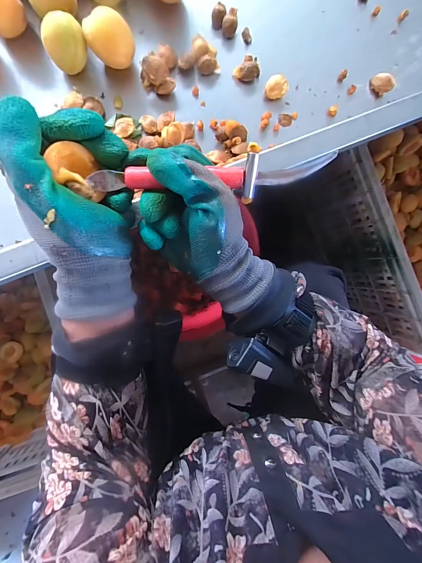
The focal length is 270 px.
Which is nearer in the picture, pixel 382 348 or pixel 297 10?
pixel 382 348

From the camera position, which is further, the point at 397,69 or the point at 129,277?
the point at 397,69

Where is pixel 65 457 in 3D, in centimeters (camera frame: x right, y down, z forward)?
(-12.4, 14.9, 22.9)

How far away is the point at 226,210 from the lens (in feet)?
0.679

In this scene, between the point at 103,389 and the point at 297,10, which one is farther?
the point at 297,10

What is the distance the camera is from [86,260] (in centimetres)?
20.7

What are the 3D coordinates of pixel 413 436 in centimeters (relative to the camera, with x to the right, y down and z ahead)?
(14.8, 11.3, 19.7)

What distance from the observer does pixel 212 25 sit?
1.067 ft

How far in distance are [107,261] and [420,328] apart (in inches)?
24.10

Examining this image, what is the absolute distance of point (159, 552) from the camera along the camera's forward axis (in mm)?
185

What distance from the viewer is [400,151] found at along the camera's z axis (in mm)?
547

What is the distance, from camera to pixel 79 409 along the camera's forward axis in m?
0.226

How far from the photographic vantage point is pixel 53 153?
0.195 metres

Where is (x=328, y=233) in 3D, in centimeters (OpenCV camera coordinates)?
(31.1, -12.8, 71.4)

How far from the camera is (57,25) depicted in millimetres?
265

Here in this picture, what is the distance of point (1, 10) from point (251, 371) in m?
0.433

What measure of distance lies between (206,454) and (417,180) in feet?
2.192

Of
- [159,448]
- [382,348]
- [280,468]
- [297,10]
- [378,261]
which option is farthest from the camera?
[378,261]

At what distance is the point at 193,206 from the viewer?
0.207 m

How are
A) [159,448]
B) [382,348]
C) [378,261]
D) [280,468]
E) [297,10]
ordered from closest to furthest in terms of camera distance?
1. [280,468]
2. [382,348]
3. [159,448]
4. [297,10]
5. [378,261]

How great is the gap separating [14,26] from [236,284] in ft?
1.171

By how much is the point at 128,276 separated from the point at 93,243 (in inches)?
1.78

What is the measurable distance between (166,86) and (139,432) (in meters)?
0.378
